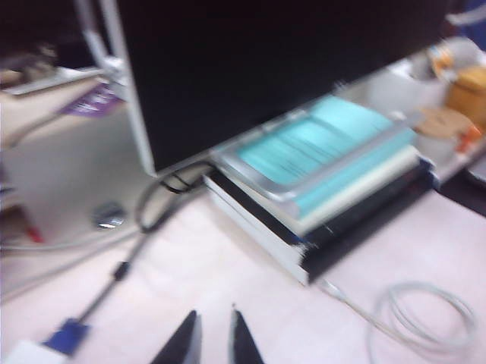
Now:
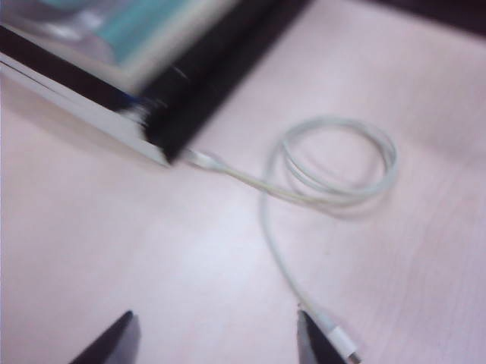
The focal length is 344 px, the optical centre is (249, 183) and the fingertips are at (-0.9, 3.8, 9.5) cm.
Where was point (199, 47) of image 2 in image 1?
[343, 217]
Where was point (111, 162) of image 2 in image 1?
[270, 274]
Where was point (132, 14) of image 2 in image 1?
[314, 194]
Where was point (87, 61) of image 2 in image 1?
[281, 213]
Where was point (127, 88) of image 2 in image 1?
[298, 233]
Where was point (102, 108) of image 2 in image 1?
[282, 242]
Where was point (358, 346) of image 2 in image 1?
out of view
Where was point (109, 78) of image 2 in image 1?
[290, 225]
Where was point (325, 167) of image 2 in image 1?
[420, 318]
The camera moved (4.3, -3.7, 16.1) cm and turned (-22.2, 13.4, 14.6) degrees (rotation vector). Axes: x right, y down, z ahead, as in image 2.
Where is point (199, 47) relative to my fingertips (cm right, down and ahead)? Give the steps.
Same point in image 1: (343, 217)
Lens distortion: small
Without the rotation = (343, 217) rotated by (22.2, -13.4, -14.6) degrees = (251, 68)
Parallax in x = 251 - 199 = 52 px
Pixels from centre = 251 - 249 = 2 px
Depth = (focal length * move right - pixels from centre * move ahead) / parallax = (344 * 4.3 - 2 * 16.1) / 52 = (1479.2 - 32.2) / 52 = 1447 / 52 = 27.8 cm
Right of the camera = (x - centre x) * depth / focal length = (199 - 249) * 27.8 / 344 = -4.0 cm
Down from the camera = (y - centre y) * depth / focal length = (47 - 183) * 27.8 / 344 = -11.0 cm
From the fingertips = (right, down, depth) - fingertips = (-4.0, -11.0, 27.8) - (-0.9, 3.8, 9.5) = (-3.1, -14.8, 18.3) cm
Between the fingers? no
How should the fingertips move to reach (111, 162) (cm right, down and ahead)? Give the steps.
Same point in image 1: (270, 274)
Lens distortion: small
Without the rotation = (270, 274) rotated by (22.2, -13.4, -14.6) degrees = (194, 142)
Parallax in x = 194 - 111 = 83 px
Pixels from centre = 194 - 249 = -55 px
Depth = (focal length * move right - pixels from centre * move ahead) / parallax = (344 * 4.3 - (-55) * 16.1) / 83 = (1479.2 - (-885.5)) / 83 = 2364.7 / 83 = 28.5 cm
Right of the camera = (x - centre x) * depth / focal length = (111 - 249) * 28.5 / 344 = -11.4 cm
Down from the camera = (y - centre y) * depth / focal length = (162 - 183) * 28.5 / 344 = -1.7 cm
From the fingertips = (right, down, depth) - fingertips = (-11.4, -1.7, 28.5) - (-0.9, 3.8, 9.5) = (-10.5, -5.5, 19.0) cm
Between the fingers? no
